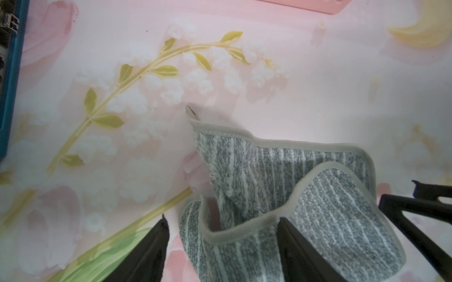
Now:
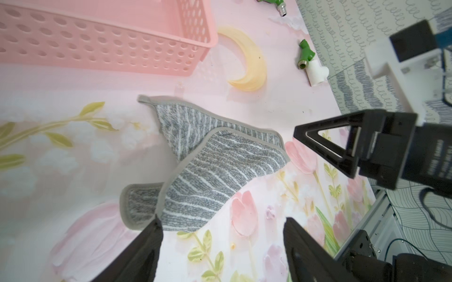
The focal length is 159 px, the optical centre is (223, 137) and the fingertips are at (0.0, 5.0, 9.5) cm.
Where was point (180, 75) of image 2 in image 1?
[325, 11]
